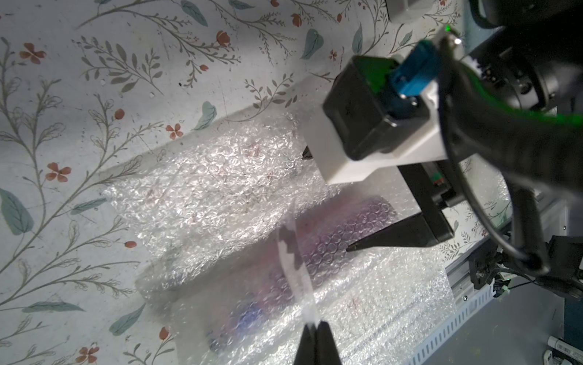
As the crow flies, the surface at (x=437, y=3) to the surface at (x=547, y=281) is 42.7 cm.
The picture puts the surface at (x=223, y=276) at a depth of 23.7 cm.
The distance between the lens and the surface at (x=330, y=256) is 23.4 cm.
